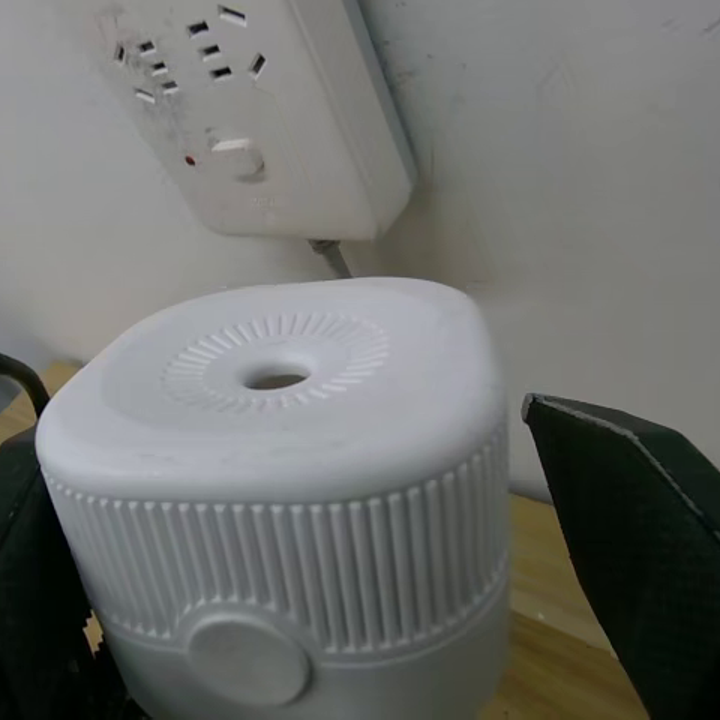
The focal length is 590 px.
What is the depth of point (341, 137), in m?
0.153
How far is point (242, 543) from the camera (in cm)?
6.1
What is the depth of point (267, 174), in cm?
17.5
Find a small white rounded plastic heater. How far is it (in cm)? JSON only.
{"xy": [276, 464], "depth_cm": 5.8}
